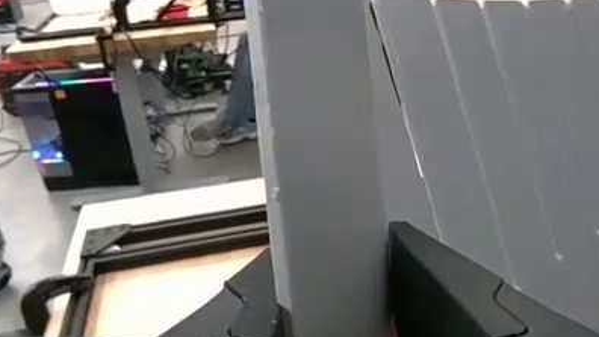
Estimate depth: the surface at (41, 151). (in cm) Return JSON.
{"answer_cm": 239.2}
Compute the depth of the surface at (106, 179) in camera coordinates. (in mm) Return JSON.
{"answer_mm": 2438}
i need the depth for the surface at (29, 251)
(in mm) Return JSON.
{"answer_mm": 1994}
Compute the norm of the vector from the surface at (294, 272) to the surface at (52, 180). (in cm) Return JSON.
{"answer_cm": 267.5}
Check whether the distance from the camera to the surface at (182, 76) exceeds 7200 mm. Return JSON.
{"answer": false}
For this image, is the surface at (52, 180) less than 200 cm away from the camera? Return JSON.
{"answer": false}
